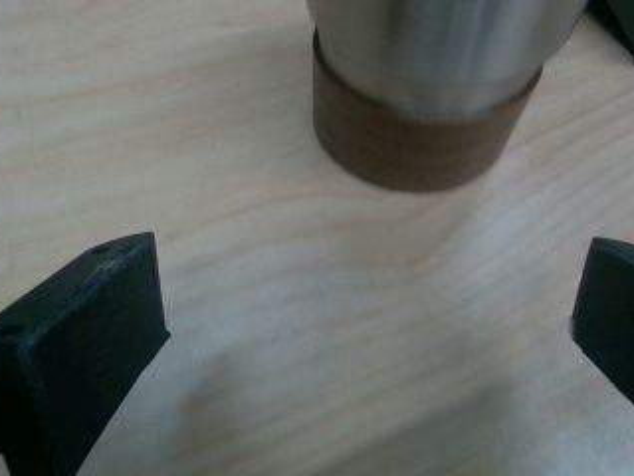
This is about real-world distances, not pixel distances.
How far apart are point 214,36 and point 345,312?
0.133m

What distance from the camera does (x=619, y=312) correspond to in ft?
0.242

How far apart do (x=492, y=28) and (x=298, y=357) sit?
88 mm

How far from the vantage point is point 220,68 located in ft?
0.558

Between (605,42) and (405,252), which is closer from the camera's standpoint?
(405,252)

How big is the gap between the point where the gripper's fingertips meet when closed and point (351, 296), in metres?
0.013

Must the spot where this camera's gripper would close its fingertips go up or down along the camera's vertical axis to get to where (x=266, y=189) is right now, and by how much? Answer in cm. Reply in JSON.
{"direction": "up", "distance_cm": 2.2}

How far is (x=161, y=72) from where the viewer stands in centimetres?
16.9

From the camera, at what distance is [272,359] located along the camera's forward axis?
0.111m

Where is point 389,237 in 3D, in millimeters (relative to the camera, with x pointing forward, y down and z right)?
(130, 0, 22)

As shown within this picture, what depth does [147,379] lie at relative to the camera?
0.108 m

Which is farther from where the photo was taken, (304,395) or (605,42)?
(605,42)

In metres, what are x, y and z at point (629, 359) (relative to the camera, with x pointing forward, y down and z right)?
(0.073, 0.021, 0.054)

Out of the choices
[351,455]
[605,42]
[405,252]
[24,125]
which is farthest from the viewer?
[605,42]

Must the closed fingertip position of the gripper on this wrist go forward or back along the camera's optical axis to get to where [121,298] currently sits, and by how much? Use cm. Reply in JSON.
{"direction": "back", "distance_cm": 4.0}

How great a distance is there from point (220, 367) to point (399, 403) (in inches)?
1.79

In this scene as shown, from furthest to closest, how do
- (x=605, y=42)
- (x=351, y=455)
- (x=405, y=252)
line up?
(x=605, y=42), (x=405, y=252), (x=351, y=455)

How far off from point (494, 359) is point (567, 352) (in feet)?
0.066

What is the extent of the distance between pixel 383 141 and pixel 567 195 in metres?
0.067

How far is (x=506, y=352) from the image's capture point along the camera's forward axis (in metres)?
0.112

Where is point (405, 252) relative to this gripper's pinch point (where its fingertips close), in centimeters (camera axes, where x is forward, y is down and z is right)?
(1.5, -0.2, 1.3)

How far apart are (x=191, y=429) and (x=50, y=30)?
0.177m

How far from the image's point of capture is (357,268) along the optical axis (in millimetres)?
124

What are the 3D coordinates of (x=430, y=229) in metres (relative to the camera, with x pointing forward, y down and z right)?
(0.132, -0.003, 0.035)

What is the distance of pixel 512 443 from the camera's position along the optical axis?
0.330 feet

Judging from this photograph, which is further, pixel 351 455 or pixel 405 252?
pixel 405 252

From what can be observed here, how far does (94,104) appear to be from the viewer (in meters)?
0.160
